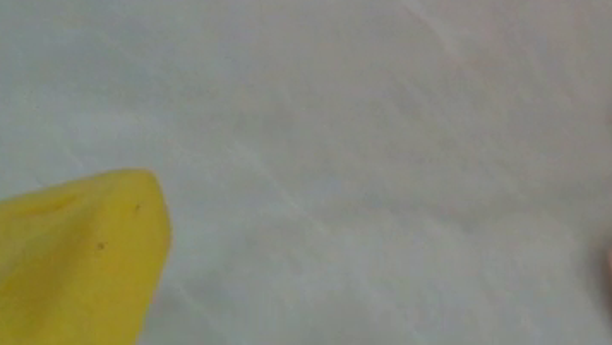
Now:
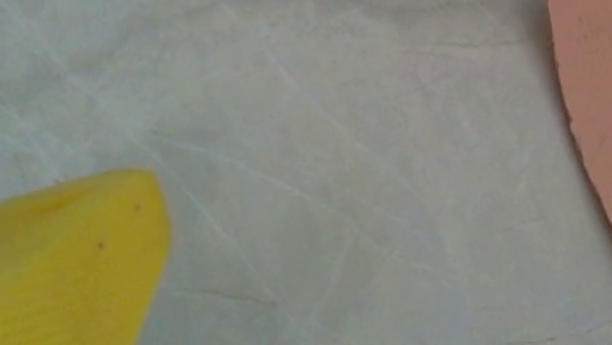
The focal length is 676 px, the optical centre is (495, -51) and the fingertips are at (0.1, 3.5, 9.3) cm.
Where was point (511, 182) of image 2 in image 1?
out of view
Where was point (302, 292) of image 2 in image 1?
out of view
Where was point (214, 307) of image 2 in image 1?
out of view
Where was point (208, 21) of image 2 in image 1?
[302, 238]
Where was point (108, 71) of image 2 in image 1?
[219, 292]
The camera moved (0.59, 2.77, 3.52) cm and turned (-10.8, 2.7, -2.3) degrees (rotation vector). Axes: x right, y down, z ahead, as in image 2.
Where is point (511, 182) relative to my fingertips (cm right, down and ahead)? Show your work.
Same point in image 1: out of view, so can't triangulate
Depth by eye ≈ 21.2 cm
Right of the camera = (x - centre x) × depth / focal length = (511 - 495) × 21.2 / 676 = 0.5 cm
Down from the camera = (y - centre y) × depth / focal length = (182 - (-51)) × 21.2 / 676 = 7.3 cm
From the fingertips = (right, down, depth) - fingertips = (0.5, 7.3, 21.2) - (0.1, 3.5, 9.3) = (0.4, 3.8, 11.9) cm
If I closed now, would that point be between the fingertips? no
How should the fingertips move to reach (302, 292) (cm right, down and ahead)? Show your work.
Same point in image 1: out of view, so can't triangulate
Depth by eye ≈ 17.8 cm
Right of the camera = (x - centre x) × depth / focal length = (302 - 495) × 17.8 / 676 = -5.1 cm
Down from the camera = (y - centre y) × depth / focal length = (292 - (-51)) × 17.8 / 676 = 9.0 cm
From the fingertips = (right, down, depth) - fingertips = (-5.1, 9.0, 17.8) - (0.1, 3.5, 9.3) = (-5.2, 5.5, 8.5) cm
If I closed now, would that point be between the fingertips? no
